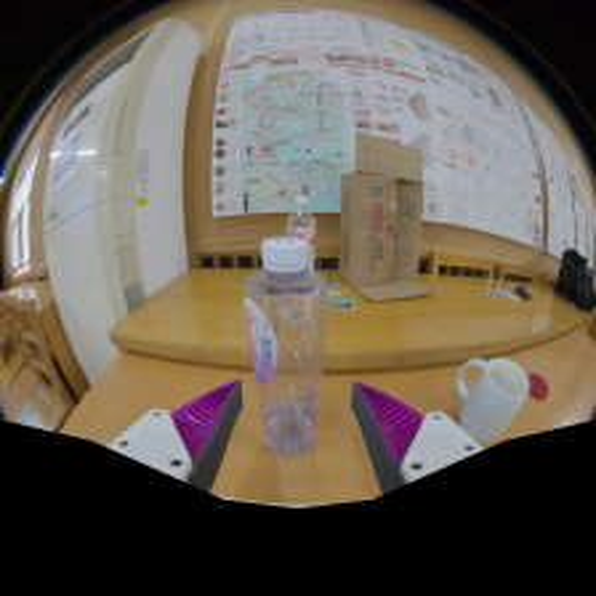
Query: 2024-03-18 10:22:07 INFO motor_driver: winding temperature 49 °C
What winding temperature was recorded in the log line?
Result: 49 °C
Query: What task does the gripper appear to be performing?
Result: The gripper appears to be positioned to grasp an object standing between its fingers.
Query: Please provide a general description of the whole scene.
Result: The photo shows an indoor room with wooden tables, on which stand clear plastic bottles, a white mug and an open cardboard box. A large printed map and other posters cover the wall behind, and a tall white appliance stands on the left. Two purple and dark gripper fingers extend into view from the bottom.
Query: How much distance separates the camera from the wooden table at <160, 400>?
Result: Its depth is about 11.2 in.
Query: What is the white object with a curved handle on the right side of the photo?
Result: It is a white mug.
